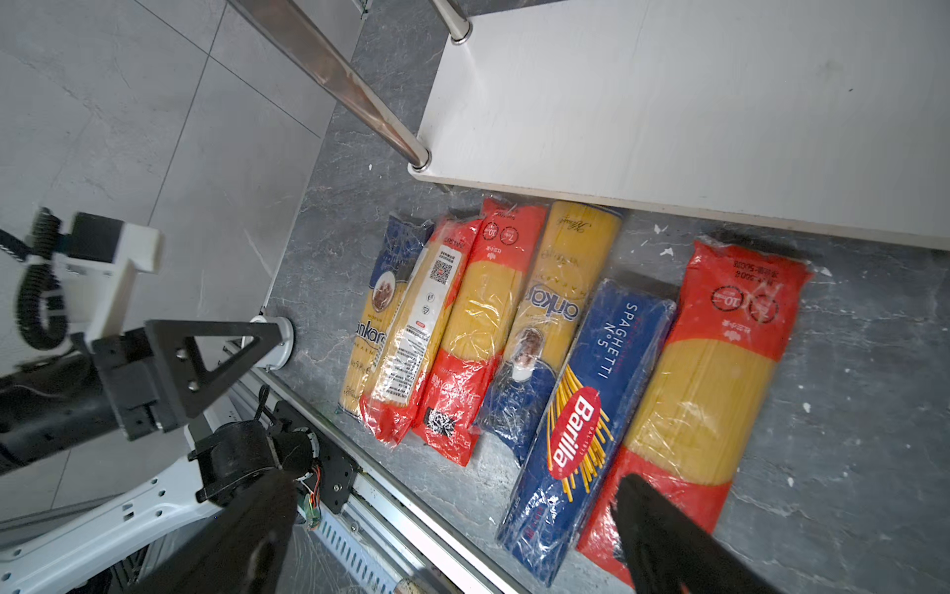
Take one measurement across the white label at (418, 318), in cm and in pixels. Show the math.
Actual size ≈ 19.0 cm
Edge pixels: (389, 399), (445, 246)
Size in the image = sqrt((445 - 389)^2 + (399 - 246)^2) = 163 px
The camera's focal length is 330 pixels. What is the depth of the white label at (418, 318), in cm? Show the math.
Distance = focal length * actual size / size in the image = 330 * 19.0 / 163 = 38.5 cm
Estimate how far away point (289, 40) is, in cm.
26.1
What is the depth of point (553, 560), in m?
0.297
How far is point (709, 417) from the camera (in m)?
0.269
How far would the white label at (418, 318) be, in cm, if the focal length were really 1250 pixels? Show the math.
Distance = focal length * actual size / size in the image = 1250 * 19.0 / 163 = 145.7 cm
